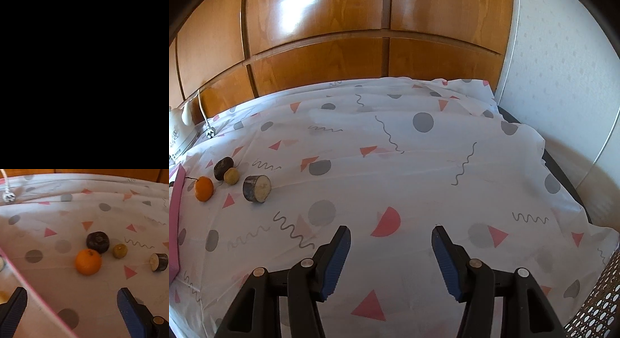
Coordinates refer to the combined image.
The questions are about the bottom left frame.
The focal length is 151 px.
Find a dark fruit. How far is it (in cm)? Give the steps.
Location: (98, 241)
Edge pixels: (87, 236), (108, 246)
Size in the image = √((108 − 87)² + (246 − 236)²) = 23 px
Real size ≈ 4.2 cm
Distance from the camera = focal length × real size / size in the image = 151 × 4.2 / 23 = 27.6 cm
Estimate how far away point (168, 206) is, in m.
0.37
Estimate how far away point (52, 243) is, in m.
0.27
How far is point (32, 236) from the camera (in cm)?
28.0
